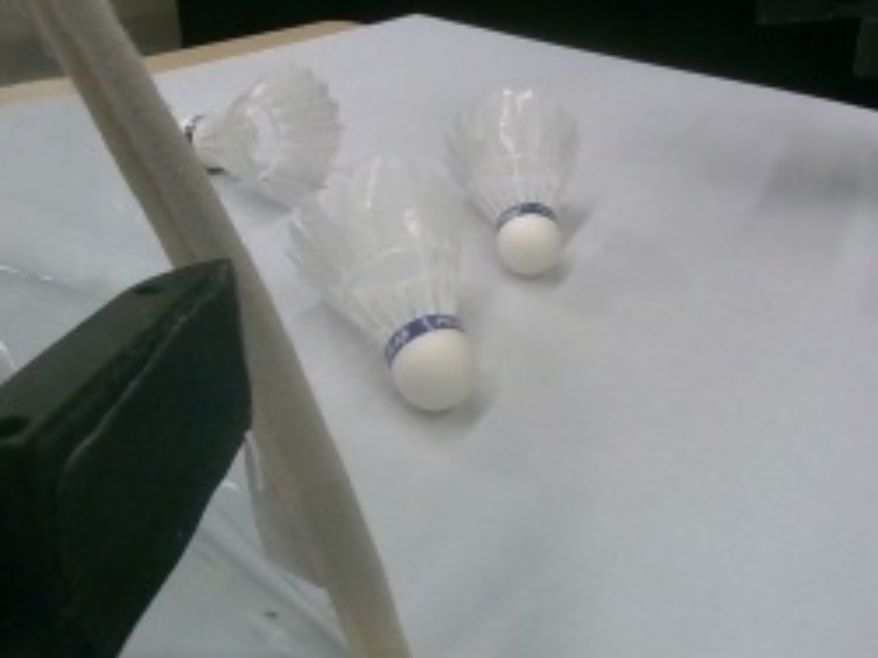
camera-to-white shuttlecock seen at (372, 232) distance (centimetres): 24.6
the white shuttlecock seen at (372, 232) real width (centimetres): 4.6
